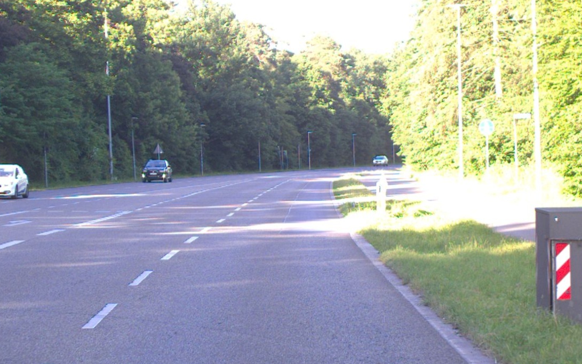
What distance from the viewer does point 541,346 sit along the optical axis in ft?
47.3

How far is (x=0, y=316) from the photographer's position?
18.3m

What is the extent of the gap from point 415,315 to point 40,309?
3.91 m

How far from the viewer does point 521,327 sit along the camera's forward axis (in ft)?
52.0

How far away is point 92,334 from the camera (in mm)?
16373

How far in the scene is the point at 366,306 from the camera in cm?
1993

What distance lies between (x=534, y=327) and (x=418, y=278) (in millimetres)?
8049

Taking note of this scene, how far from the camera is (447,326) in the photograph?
17.5m

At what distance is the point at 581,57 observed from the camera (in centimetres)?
5079

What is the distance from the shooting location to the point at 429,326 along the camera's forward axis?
17451 millimetres

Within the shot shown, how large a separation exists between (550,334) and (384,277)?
32.1 ft

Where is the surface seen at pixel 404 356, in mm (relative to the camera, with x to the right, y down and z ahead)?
(915, 1405, 14809)

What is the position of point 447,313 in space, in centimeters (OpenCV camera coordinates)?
(160, 133, 1870)

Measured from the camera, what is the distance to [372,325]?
694 inches

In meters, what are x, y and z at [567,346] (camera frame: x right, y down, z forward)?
(2.16, 1.28, 14.35)
